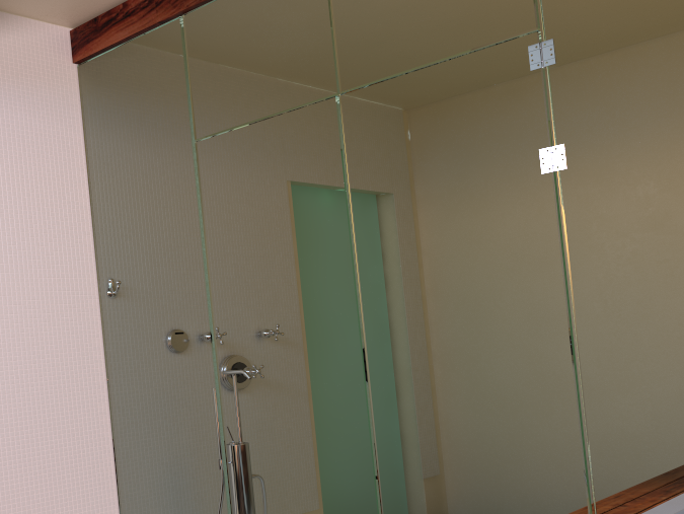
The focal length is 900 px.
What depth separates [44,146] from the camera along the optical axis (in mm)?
3606

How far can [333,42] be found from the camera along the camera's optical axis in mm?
2947

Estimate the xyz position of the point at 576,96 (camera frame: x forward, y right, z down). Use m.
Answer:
(2.42, 0.60, -0.41)

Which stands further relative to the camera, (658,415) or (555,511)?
(555,511)

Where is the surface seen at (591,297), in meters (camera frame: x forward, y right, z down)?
(2.36, 0.64, 0.11)

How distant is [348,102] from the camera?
9.48 feet

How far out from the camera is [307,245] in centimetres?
297

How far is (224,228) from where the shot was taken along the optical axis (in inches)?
127

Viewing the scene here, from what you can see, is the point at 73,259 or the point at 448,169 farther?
the point at 73,259

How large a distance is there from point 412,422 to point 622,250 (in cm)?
80

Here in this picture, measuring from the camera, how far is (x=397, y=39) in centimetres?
279

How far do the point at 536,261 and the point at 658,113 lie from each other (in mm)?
468

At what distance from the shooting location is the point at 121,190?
11.8ft

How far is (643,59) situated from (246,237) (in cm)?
141

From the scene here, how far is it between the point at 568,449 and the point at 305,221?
3.67 feet

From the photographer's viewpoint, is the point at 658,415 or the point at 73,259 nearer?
the point at 658,415

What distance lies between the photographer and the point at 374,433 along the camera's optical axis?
9.15 ft

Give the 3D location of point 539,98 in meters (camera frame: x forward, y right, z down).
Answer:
(2.48, 0.52, -0.42)

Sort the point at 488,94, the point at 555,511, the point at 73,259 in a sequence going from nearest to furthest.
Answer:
the point at 555,511, the point at 488,94, the point at 73,259

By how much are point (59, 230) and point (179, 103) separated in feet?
2.41

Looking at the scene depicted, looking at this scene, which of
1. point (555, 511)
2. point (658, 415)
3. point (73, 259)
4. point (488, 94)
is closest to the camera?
point (658, 415)

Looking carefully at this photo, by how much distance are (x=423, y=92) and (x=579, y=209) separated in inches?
24.1

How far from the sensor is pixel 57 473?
3.41 m
